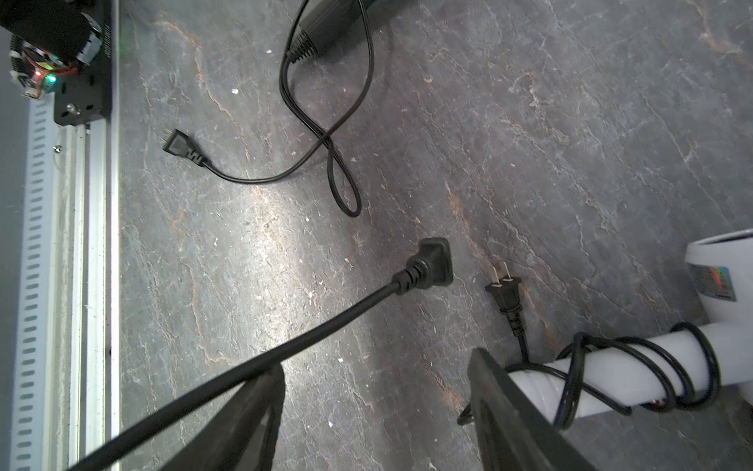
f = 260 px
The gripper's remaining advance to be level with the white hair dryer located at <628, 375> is six centimetres.
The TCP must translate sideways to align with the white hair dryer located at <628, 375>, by seventeen centimetres right.
